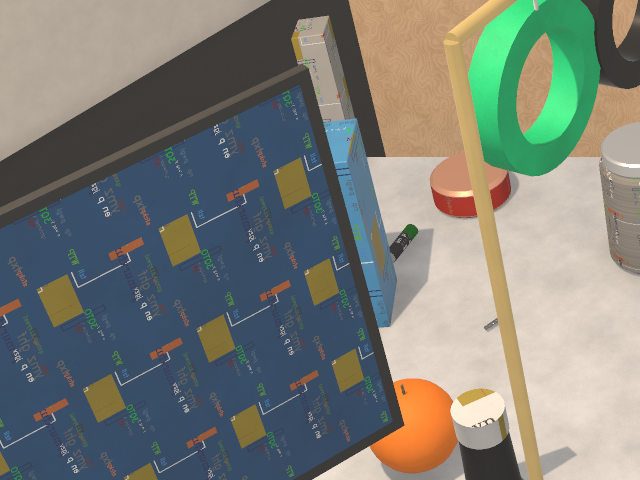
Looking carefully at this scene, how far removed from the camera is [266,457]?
3.076 feet

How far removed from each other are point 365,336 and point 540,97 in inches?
33.69

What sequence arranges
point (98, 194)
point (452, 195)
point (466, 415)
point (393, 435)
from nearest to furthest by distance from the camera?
point (466, 415) < point (98, 194) < point (393, 435) < point (452, 195)

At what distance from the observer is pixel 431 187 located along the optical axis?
1365 mm

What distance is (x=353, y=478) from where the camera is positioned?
3.568 feet

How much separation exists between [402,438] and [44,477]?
1.025 ft

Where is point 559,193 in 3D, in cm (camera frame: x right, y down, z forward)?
(25.7, -5.0, 135.2)

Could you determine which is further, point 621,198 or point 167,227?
point 621,198

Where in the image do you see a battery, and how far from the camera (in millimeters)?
(403, 241), 1326 millimeters

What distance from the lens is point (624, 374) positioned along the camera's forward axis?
1112 millimetres

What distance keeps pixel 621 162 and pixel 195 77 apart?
2.87 meters

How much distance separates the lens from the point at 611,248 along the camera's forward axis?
1.23 meters

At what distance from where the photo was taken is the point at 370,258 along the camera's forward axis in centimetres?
119.0

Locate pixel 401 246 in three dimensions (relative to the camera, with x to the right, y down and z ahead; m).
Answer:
(0.085, 0.007, 1.322)

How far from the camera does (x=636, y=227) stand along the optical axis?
117.5 cm

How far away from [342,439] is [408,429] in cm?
8.3

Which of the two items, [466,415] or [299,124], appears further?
[299,124]

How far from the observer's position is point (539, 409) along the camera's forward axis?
43.40 inches
